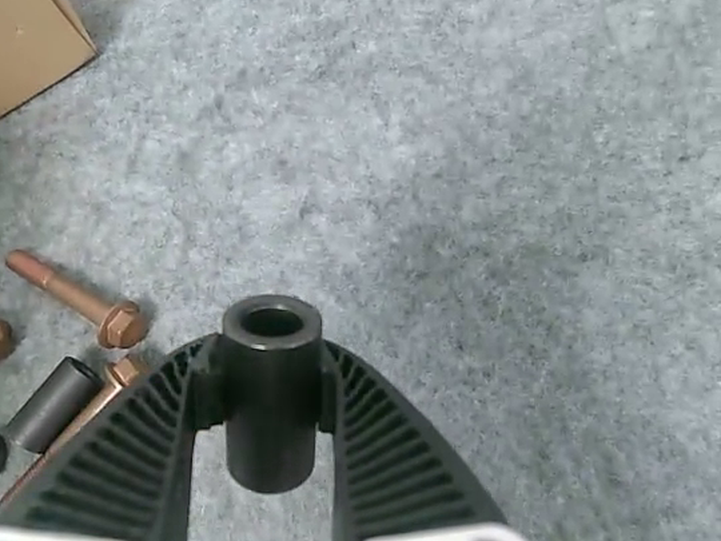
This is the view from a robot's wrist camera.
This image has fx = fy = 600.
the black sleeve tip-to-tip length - 43mm
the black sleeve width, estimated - 20mm
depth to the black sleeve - 121mm
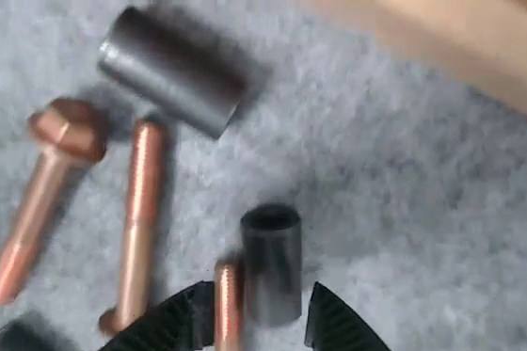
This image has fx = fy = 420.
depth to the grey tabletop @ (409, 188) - 131mm
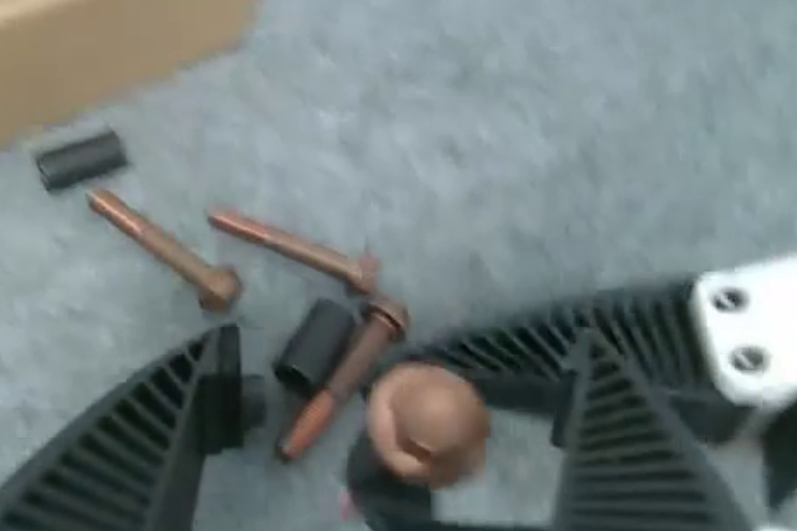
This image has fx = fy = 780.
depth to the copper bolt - 125mm
